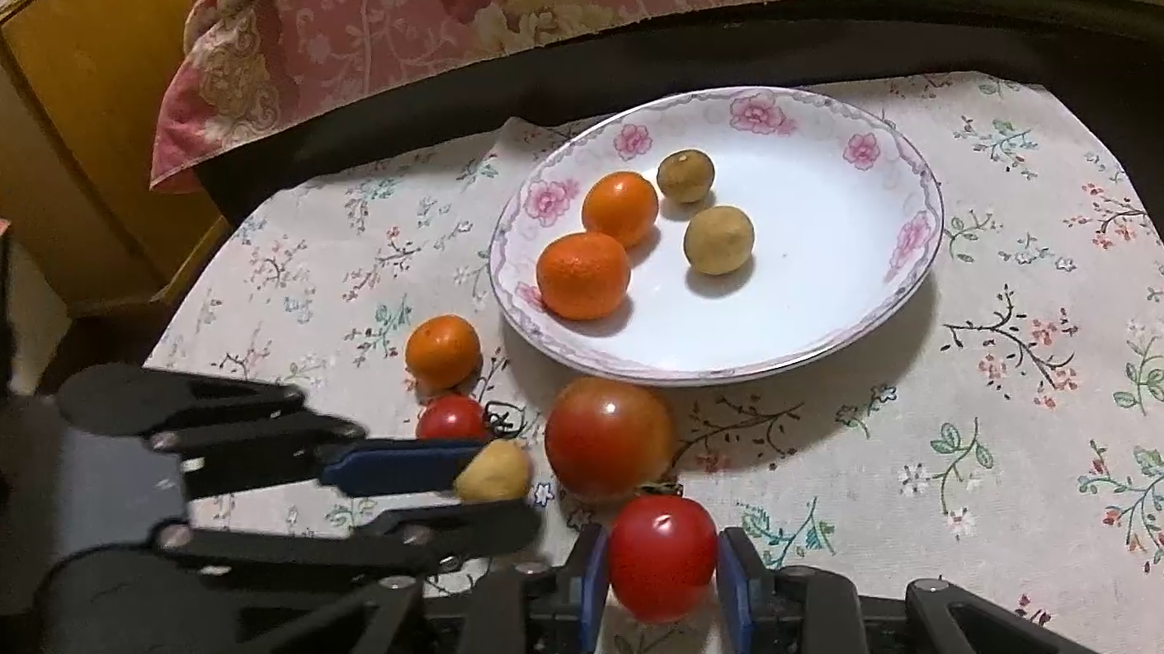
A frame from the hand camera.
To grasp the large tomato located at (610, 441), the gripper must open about 4cm.
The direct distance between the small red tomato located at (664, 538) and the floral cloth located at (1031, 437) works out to 14cm.
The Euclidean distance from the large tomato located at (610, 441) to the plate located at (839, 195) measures 16cm.
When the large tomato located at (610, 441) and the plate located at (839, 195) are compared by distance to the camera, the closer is the large tomato.
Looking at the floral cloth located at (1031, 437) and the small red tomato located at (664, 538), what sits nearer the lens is the small red tomato.
